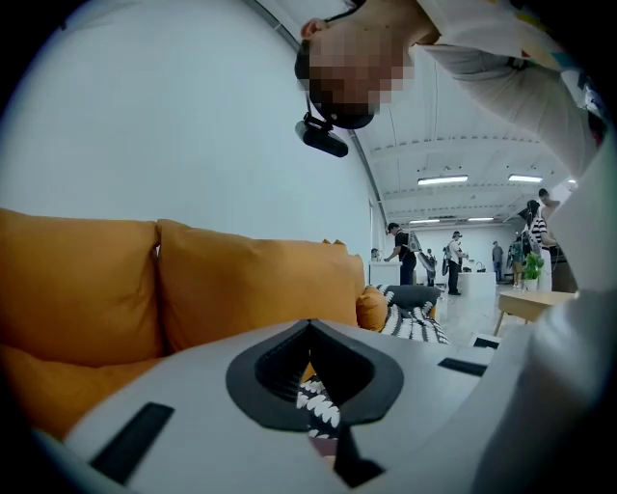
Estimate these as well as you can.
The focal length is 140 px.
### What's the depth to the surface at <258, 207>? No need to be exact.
49cm

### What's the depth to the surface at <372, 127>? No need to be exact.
179cm

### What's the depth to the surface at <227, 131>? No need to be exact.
37cm

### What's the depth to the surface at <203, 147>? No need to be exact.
32cm

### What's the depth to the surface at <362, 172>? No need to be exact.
229cm

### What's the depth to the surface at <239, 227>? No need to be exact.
42cm

